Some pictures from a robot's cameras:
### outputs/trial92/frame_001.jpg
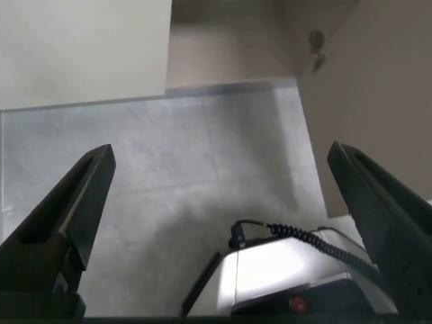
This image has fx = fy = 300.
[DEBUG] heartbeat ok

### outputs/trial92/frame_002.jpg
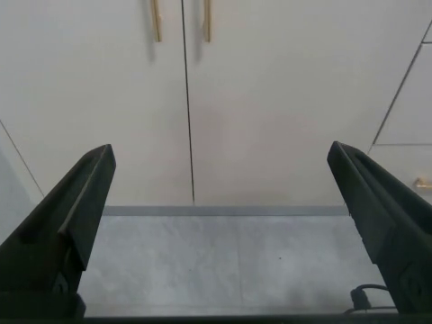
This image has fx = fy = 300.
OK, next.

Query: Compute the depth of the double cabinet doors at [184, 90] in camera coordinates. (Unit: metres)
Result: 0.532 metres.
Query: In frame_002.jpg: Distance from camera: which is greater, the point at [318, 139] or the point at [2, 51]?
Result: The point at [318, 139].
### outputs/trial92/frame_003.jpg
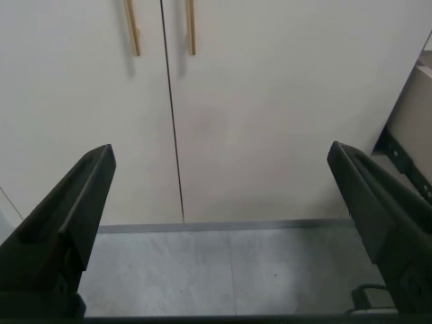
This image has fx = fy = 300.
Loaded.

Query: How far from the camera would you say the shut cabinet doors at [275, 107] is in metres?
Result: 0.508 metres.
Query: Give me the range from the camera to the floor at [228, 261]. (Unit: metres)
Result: 0.759 metres.
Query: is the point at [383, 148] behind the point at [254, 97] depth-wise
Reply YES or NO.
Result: YES.
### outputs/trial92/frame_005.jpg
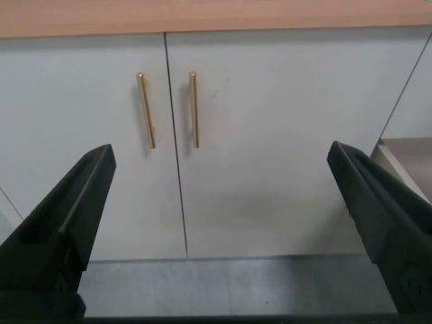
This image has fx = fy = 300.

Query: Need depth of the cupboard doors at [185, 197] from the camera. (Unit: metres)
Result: 0.639 metres.
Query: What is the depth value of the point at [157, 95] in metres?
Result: 0.463 metres.
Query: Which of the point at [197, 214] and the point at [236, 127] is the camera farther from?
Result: The point at [197, 214].
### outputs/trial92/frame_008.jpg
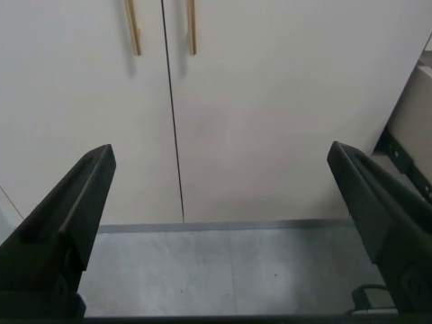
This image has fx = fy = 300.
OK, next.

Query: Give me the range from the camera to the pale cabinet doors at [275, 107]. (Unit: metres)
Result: 0.508 metres.
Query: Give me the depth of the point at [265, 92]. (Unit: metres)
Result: 0.488 metres.
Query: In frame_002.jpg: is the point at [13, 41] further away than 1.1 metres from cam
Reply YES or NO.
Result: NO.
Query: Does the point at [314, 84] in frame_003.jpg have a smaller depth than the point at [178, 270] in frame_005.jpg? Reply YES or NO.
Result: YES.
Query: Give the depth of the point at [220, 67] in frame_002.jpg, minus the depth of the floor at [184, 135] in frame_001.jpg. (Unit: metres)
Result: -0.326 metres.
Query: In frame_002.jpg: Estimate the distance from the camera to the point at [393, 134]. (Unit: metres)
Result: 0.631 metres.
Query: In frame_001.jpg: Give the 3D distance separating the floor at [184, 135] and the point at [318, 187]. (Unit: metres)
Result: 0.425 metres.
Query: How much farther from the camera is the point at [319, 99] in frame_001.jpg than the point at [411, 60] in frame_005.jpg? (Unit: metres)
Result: 0.306 metres.
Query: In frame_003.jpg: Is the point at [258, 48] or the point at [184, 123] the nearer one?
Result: The point at [258, 48].
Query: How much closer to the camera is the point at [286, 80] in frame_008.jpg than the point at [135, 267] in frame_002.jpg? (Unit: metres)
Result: 0.270 metres.
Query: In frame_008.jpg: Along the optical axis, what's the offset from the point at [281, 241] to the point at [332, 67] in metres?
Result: -0.336 metres.
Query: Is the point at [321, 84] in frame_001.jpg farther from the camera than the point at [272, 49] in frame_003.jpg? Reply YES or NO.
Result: YES.
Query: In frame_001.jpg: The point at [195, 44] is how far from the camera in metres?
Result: 0.785 metres.
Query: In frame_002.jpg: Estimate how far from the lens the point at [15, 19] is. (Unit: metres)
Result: 0.434 metres.
